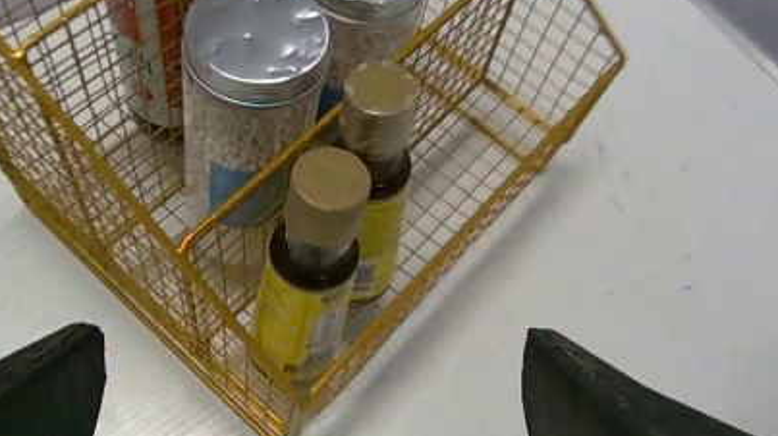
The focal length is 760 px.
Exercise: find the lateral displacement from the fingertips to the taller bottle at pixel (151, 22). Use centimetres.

Roughly 7.9 cm left for the taller bottle at pixel (151, 22).

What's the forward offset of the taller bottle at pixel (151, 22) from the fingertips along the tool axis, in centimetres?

Still 21.4 cm.

